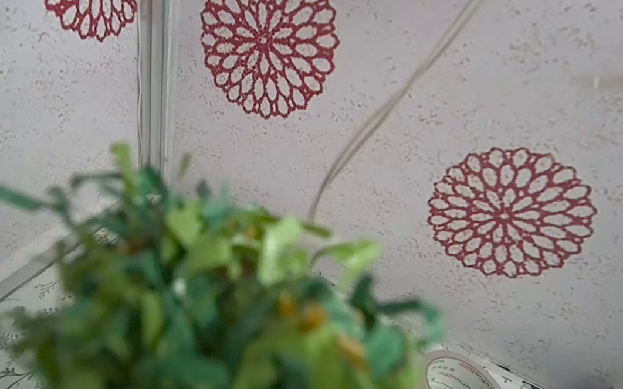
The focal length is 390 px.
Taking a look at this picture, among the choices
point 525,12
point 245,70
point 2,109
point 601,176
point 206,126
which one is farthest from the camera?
point 206,126

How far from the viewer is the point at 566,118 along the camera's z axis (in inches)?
18.57

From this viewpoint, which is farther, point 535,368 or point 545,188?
point 535,368

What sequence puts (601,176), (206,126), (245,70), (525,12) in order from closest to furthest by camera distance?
(525,12) → (601,176) → (245,70) → (206,126)

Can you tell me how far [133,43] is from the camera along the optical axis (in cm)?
52.0

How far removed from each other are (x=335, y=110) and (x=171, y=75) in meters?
0.257

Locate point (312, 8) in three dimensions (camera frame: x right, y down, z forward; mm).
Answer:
(-3, -221, 507)

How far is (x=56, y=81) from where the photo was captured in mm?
421

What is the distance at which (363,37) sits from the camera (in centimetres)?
50.4

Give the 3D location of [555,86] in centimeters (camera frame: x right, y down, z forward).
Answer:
(24.7, -10.5, 46.1)

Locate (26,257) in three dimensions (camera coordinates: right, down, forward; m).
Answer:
(-0.374, 0.078, 0.460)

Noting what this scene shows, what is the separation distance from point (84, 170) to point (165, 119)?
0.484 ft

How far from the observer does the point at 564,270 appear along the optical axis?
54.5 centimetres

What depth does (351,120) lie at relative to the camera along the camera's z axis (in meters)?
0.556

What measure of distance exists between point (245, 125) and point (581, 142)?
0.418 metres

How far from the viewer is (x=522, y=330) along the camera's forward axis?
0.598m

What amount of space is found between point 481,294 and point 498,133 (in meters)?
0.220

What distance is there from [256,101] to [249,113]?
0.025 meters

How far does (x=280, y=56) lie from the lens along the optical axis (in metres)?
0.551

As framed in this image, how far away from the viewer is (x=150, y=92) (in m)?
0.584

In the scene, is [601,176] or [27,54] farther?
[601,176]

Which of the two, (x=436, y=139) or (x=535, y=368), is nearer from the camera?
(x=436, y=139)

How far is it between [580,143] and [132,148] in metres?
0.583
